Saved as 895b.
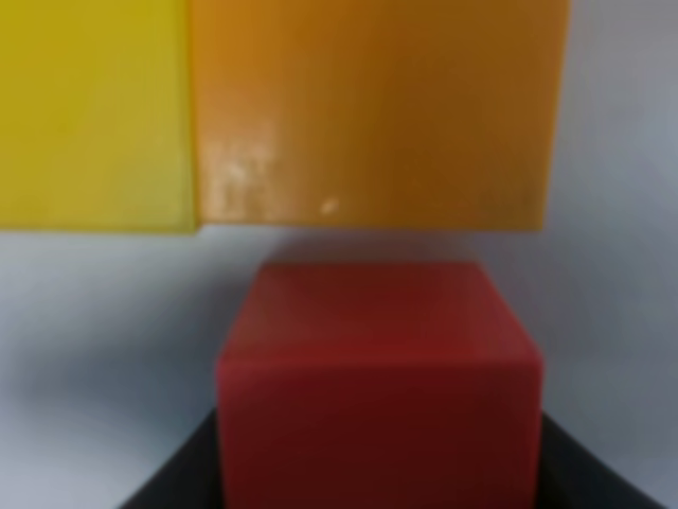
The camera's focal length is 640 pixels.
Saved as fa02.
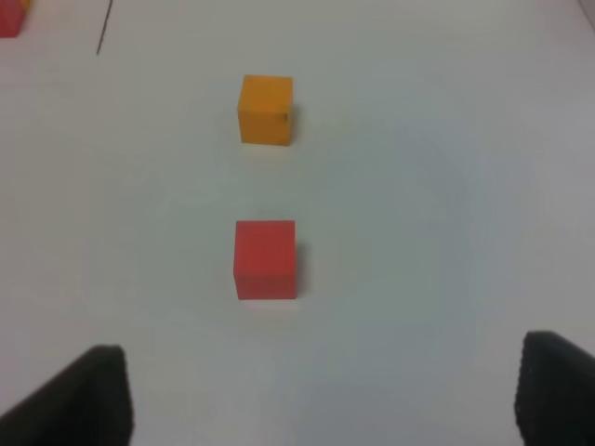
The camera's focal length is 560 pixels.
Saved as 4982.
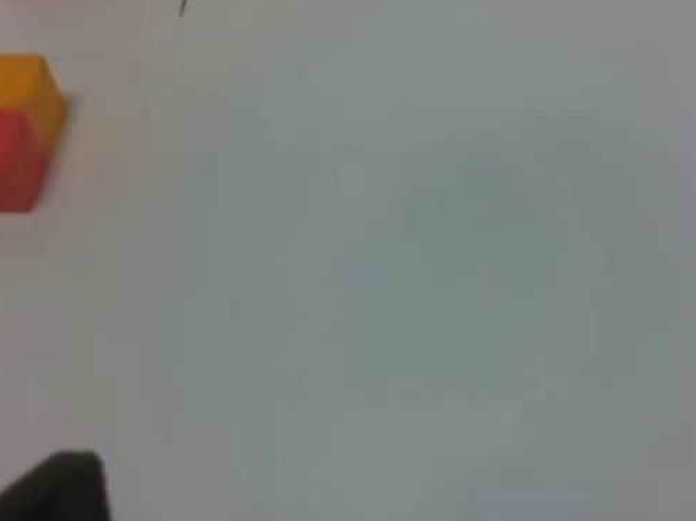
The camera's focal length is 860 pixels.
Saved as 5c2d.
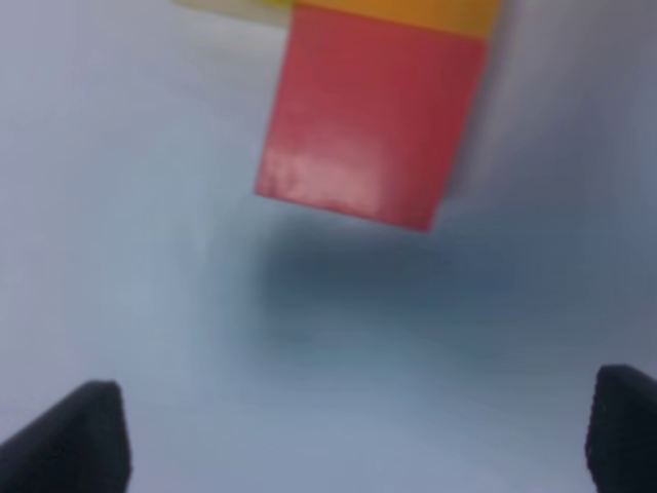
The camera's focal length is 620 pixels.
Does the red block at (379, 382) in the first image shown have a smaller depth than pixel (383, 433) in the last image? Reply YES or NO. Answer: YES.
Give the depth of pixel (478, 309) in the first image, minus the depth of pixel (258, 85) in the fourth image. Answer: -7.6 centimeters.
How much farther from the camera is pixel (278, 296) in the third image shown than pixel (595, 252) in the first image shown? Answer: 32.5 centimeters.
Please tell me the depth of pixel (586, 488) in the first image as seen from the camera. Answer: Roughly 9.3 centimeters.
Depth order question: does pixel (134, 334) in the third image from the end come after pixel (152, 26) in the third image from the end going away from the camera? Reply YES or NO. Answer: NO.
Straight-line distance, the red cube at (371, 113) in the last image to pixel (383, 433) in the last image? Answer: Roughly 9.8 centimeters.
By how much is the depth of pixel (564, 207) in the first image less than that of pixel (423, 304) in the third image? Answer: 31.8 centimeters.
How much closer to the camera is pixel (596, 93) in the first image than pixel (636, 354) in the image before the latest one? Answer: 29.8 centimeters.
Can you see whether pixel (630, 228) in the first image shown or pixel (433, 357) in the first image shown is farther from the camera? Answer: Pixel (630, 228) in the first image shown.
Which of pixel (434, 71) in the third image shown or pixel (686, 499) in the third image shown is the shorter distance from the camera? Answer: Pixel (686, 499) in the third image shown.
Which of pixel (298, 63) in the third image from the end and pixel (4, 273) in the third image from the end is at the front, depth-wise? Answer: Pixel (4, 273) in the third image from the end.
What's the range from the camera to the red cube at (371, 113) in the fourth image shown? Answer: Roughly 13.0 centimeters.
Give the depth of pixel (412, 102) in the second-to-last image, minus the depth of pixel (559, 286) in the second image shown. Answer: 10.8 centimeters.
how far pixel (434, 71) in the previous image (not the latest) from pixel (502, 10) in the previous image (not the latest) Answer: Roughly 7.1 centimeters.
